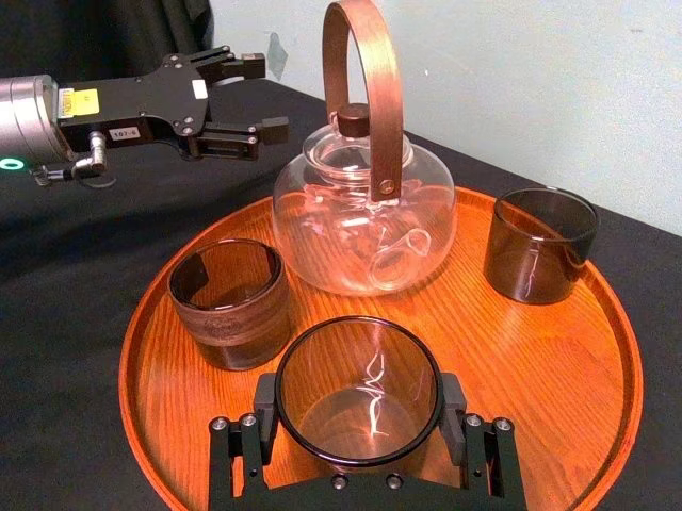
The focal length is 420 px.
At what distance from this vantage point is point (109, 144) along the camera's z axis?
11.41 inches

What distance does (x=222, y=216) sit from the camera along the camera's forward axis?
0.426 m

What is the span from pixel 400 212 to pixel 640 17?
0.802 feet

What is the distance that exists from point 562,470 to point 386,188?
177mm

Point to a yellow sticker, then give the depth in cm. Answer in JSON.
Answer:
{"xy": [79, 102], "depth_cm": 27.9}

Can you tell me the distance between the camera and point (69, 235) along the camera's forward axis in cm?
42.1

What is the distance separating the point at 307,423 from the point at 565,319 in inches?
7.58

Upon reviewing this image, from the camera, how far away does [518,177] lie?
44.3cm

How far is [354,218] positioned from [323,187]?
32mm

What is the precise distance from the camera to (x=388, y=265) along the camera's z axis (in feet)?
0.928

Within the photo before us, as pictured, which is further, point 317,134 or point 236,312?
point 317,134

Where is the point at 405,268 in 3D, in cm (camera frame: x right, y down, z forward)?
(4.2, 0.5, 28.7)

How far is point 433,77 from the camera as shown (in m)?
0.492

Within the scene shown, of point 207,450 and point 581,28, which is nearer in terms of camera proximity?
point 207,450

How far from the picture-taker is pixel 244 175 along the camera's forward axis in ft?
1.627

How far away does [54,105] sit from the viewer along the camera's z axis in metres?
0.272

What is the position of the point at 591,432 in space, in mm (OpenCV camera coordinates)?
(132, 91, 221)

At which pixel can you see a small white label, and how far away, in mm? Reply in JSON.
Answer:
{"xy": [127, 133], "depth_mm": 288}

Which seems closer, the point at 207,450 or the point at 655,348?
the point at 207,450
